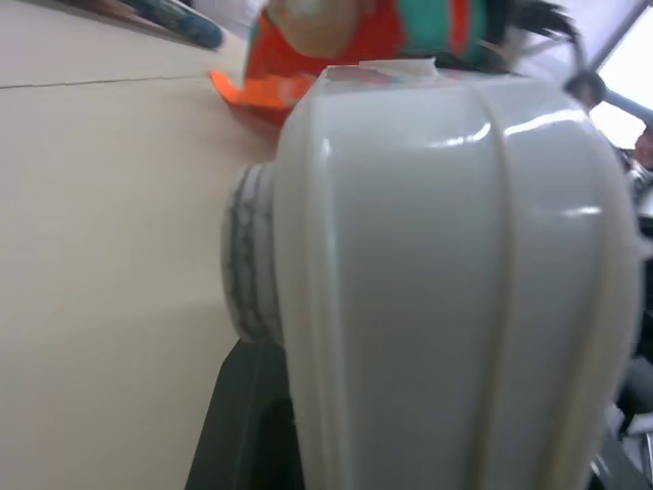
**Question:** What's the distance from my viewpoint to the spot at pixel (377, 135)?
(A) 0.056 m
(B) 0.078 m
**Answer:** A

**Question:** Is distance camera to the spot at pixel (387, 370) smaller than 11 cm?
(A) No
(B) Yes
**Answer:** B

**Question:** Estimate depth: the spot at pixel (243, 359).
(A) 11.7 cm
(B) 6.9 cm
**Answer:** B

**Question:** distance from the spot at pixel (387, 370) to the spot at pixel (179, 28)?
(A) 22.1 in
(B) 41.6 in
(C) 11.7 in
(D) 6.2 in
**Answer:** A

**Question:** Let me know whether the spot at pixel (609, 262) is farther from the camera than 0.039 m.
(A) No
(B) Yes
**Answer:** B

